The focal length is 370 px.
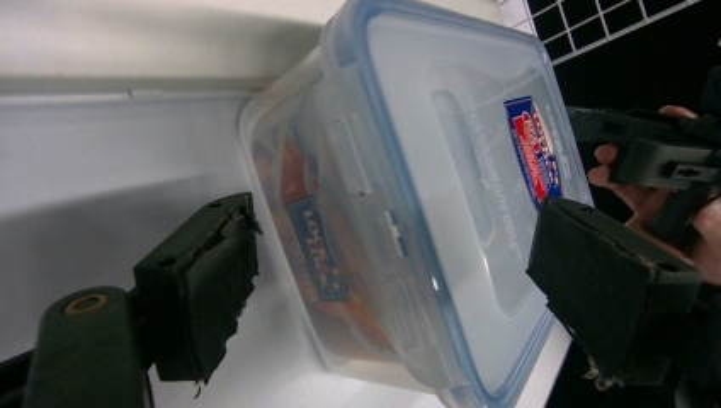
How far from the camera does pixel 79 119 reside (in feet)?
0.337

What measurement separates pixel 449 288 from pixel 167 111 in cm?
10.4

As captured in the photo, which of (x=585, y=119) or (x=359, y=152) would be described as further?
(x=585, y=119)

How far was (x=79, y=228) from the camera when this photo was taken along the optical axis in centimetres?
9.8

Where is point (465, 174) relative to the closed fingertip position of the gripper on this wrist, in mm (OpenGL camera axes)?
(23, 17, 0)

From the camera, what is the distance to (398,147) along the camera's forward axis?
9.2cm

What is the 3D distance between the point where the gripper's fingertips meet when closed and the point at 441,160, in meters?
0.025

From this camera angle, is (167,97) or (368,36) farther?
(167,97)

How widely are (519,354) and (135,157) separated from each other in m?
0.134

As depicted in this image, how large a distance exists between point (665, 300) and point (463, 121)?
75mm

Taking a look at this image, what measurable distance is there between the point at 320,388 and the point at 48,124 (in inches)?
4.81

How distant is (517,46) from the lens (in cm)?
18.0

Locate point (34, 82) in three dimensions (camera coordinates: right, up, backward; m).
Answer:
(-0.080, 0.030, -0.090)

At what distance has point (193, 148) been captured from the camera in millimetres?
125

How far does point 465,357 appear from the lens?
0.093m

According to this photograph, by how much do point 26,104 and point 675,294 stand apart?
0.149m

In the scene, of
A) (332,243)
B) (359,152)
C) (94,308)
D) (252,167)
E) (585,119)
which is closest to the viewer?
(94,308)

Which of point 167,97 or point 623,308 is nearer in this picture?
point 623,308

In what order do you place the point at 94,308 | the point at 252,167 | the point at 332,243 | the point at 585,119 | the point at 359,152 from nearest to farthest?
the point at 94,308 → the point at 359,152 → the point at 332,243 → the point at 252,167 → the point at 585,119

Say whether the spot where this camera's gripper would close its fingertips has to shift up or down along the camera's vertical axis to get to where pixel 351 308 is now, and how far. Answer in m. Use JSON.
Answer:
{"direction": "down", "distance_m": 0.026}

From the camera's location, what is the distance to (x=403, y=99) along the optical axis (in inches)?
3.92

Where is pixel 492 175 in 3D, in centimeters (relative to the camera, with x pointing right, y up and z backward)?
(4.5, 1.0, -12.6)

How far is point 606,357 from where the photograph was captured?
69mm

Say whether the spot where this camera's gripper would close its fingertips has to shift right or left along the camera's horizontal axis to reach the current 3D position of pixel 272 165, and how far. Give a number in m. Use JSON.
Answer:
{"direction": "left", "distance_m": 0.039}

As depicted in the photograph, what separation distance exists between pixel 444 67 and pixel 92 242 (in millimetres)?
116

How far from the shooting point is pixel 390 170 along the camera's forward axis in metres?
0.090

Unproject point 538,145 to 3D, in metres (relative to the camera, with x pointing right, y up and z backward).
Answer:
(0.080, 0.027, -0.166)
